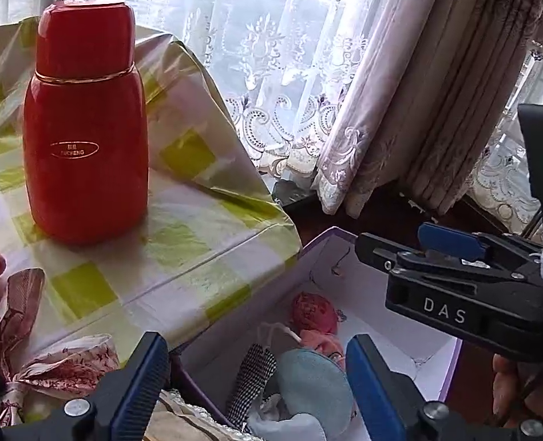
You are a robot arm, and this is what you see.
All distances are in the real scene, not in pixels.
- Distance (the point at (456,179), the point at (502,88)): 0.534 meters
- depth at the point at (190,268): 0.341 meters
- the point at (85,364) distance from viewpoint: 0.206 meters
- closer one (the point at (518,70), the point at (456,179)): the point at (518,70)
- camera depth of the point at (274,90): 1.072 meters
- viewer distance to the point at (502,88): 1.282 meters
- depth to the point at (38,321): 0.247 meters
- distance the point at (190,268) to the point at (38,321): 0.158 meters
